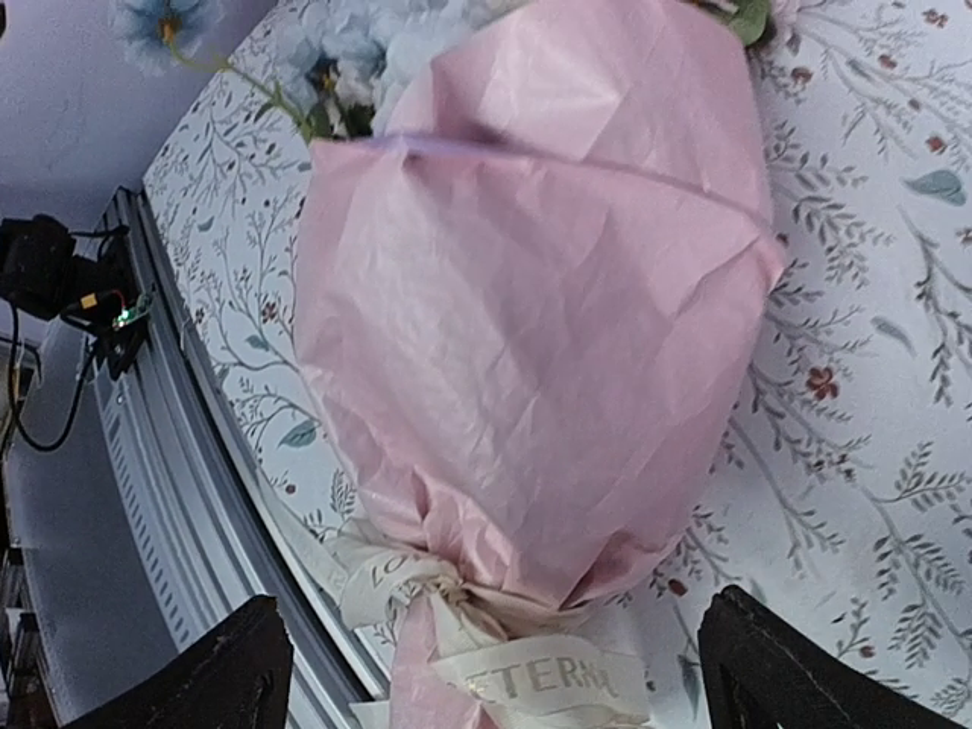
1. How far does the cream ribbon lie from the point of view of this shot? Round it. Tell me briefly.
Around 5 inches.
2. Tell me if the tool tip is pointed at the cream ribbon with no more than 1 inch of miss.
no
